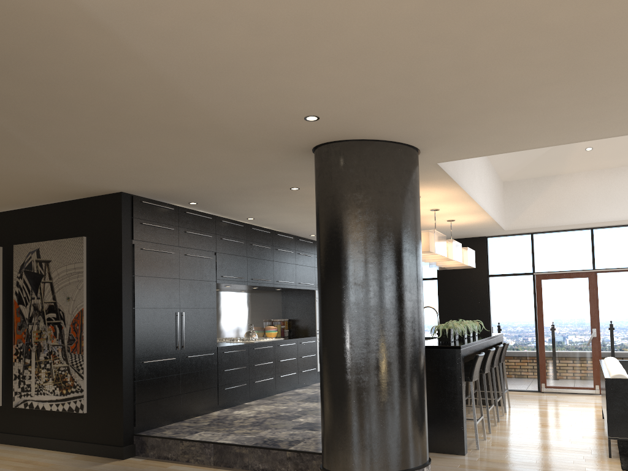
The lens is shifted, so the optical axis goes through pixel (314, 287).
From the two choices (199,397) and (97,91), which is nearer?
(97,91)

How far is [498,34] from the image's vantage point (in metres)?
2.61

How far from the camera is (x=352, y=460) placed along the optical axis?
4.02 metres

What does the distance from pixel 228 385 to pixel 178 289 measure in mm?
1554

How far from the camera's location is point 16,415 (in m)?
6.22

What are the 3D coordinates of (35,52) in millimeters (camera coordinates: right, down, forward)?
(-1372, -1159, 2671)

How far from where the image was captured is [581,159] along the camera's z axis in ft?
26.9

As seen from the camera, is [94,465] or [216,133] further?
[94,465]

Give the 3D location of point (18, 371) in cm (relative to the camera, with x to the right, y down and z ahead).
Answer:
(-337, 96, 618)

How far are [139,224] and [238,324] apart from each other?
10.2ft

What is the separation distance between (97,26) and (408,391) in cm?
310

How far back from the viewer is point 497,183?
8.37 metres

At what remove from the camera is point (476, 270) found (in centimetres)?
969

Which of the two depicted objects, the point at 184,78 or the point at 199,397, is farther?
the point at 199,397

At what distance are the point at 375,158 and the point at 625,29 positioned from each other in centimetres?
188

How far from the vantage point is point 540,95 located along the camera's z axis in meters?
3.36

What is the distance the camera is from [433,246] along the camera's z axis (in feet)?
19.1

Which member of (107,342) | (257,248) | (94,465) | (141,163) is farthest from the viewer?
(257,248)

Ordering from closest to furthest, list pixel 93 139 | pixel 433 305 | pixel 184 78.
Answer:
pixel 184 78 < pixel 93 139 < pixel 433 305

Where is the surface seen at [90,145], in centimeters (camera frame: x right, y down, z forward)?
(-170, -108, 412)

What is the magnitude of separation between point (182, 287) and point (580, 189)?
249 inches

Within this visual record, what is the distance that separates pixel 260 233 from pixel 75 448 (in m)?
3.77

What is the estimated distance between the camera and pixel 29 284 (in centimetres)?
615
